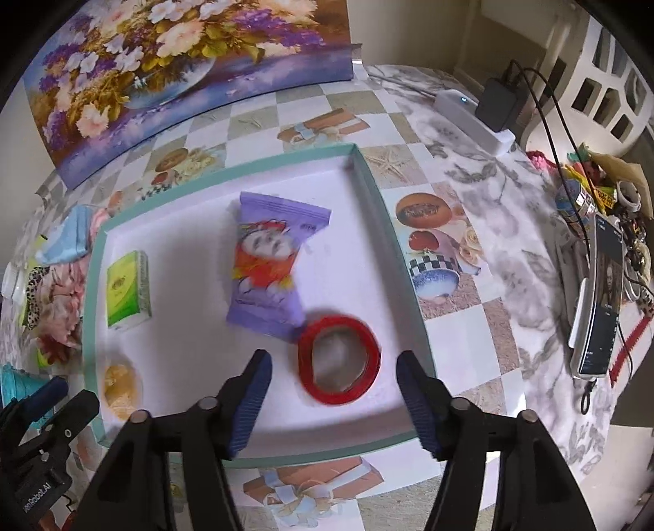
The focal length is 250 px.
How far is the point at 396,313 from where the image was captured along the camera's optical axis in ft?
0.574

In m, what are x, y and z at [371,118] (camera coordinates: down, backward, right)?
(-0.203, -0.249, 0.048)

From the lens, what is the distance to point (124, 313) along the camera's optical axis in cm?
15.9

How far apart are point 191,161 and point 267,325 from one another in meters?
0.230

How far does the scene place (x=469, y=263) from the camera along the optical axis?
18.9 centimetres

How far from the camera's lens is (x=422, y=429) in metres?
0.074

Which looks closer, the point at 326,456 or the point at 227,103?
the point at 326,456

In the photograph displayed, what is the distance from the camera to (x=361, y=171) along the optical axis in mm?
198

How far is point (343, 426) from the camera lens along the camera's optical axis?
0.154m

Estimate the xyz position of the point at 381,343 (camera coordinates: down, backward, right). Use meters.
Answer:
(0.039, -0.171, 0.035)

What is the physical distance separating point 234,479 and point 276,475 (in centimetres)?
3.7

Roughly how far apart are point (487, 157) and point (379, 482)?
348 mm

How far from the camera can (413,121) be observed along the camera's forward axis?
24.9 cm

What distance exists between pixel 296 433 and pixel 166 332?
0.133 metres

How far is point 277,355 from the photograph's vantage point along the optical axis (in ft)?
0.559

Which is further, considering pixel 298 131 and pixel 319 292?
pixel 298 131

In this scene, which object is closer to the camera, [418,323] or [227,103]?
[418,323]

